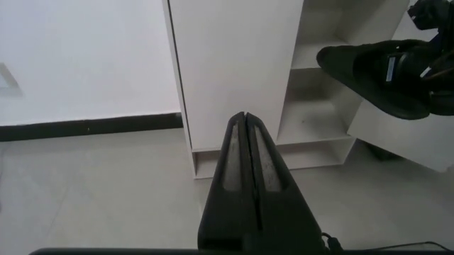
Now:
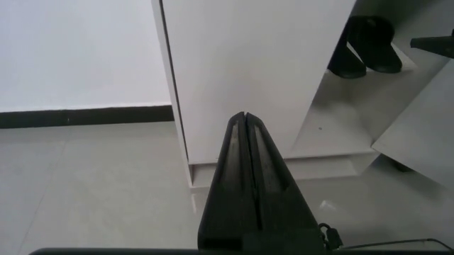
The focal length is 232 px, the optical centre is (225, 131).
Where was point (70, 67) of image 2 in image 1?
[94, 82]
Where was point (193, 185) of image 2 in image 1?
[196, 176]
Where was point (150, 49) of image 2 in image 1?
[159, 65]
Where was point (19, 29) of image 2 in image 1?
[59, 54]
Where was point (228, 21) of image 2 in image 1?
[218, 28]
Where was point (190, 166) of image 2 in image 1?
[195, 154]
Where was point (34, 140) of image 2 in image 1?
[59, 148]
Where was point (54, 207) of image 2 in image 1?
[79, 200]
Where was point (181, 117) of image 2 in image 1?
[187, 106]
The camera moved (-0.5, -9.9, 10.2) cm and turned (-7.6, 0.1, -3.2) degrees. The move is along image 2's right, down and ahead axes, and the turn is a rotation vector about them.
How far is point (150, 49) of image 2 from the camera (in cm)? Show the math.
Same point in image 1: (159, 65)
Lens distortion: small
Without the rotation = (159, 65) rotated by (7.6, -0.1, 3.2) degrees = (160, 26)
Parallax in y = 26 − 49 = -23 px
Pixels from centre = 26 − 131 = -105 px
Depth = (focal length × move down − pixels from centre × move ahead) / parallax = (232 × (-9.9) − (-105) × 10.2) / (-23) = (-2296.8 − (-1071)) / (-23) = -1225.8 / (-23) = 53.3 cm
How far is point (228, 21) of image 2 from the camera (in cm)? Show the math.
Same point in image 1: (218, 28)
Lens distortion: small
Without the rotation = (218, 28) rotated by (7.6, -0.1, 3.2) degrees = (224, -12)
Parallax in y = -12 − 21 = -33 px
Pixels from centre = -12 − 131 = -143 px
Depth = (focal length × move down − pixels from centre × move ahead) / parallax = (232 × (-9.9) − (-143) × 10.2) / (-33) = (-2296.8 − (-1458.6)) / (-33) = -838.2 / (-33) = 25.4 cm
